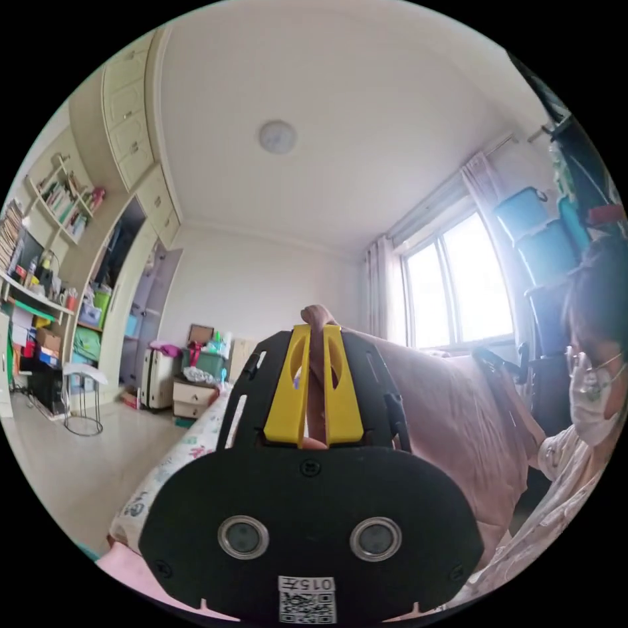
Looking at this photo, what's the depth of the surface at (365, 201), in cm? 300.5 cm
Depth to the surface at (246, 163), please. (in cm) 244.6 cm
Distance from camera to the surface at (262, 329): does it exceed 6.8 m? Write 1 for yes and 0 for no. 0
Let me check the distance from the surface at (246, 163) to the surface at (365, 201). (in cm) 222.1 cm
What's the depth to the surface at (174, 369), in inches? 102.0 in
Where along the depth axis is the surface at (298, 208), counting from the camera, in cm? 338.5 cm
